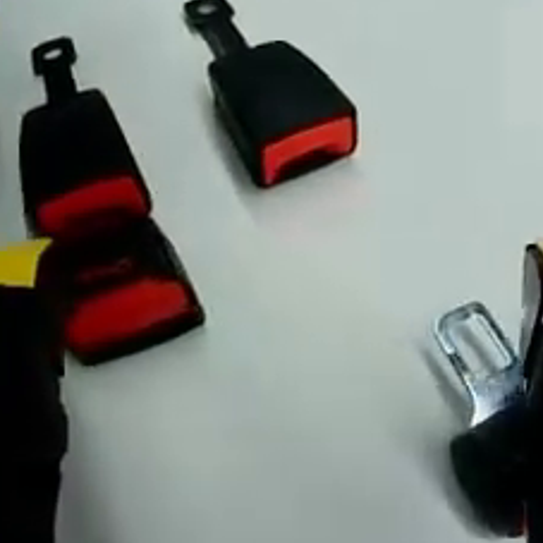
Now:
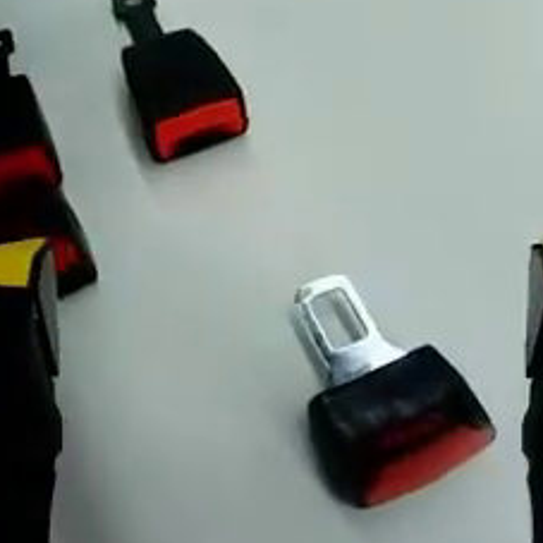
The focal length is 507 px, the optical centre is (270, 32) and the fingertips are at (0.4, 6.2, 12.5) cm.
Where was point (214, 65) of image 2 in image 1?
[318, 80]
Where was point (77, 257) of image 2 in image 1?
[186, 297]
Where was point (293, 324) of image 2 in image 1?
[424, 354]
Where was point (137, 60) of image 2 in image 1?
[228, 76]
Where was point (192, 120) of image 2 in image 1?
[301, 142]
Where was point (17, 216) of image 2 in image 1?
[113, 253]
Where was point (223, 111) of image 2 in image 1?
[335, 131]
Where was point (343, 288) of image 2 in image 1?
[479, 316]
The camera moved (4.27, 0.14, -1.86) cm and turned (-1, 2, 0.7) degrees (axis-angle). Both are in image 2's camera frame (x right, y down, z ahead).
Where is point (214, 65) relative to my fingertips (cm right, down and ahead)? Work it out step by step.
In image 1: (318, 80)
Lens distortion: small
Corrected for the turn = (318, 80) rotated by (1, -2, -0.7) degrees = (301, 70)
Shift in x = 301 - 214 = 87 px
Pixels from centre = 301 - 270 = 31 px
Depth = (focal length · move right - pixels from centre · move ahead) / shift = (507 · 4.27 - 31 · (-1.86)) / 87 = (2164.89 - (-57.66)) / 87 = 2222.55 / 87 = 25.5 cm
Right of the camera = (x - centre x) · depth / focal length = (214 - 270) · 25.5 / 507 = -2.8 cm
Down from the camera = (y - centre y) · depth / focal length = (65 - 32) · 25.5 / 507 = 1.7 cm
Offset = (right, down, depth) - fingertips = (-2.8, 1.7, 25.5) - (0.4, 6.2, 12.5) = (-3.2, -4.5, 13.0) cm
Between the fingers? no
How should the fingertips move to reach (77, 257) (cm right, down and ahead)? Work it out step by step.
In image 1: (186, 297)
Lens distortion: too large to triangulate
Depth ≈ 17.4 cm
Right of the camera ≈ -7.5 cm
Down from the camera ≈ 8.8 cm
Offset = (right, down, depth) - fingertips = (-7.5, 8.8, 17.4) - (0.4, 6.2, 12.5) = (-7.9, 2.6, 4.9) cm
Between the fingers? no
